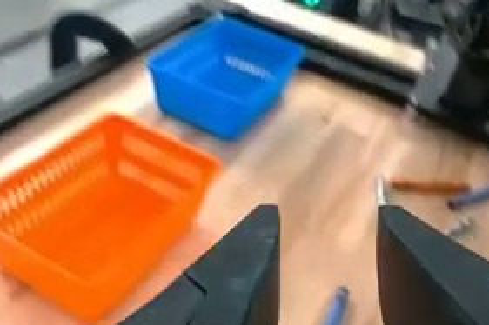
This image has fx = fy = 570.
which farther the orange basket near (82, 218) or the blue basket near (221, 73): blue basket
the orange basket near (82, 218) span across (mm): 151
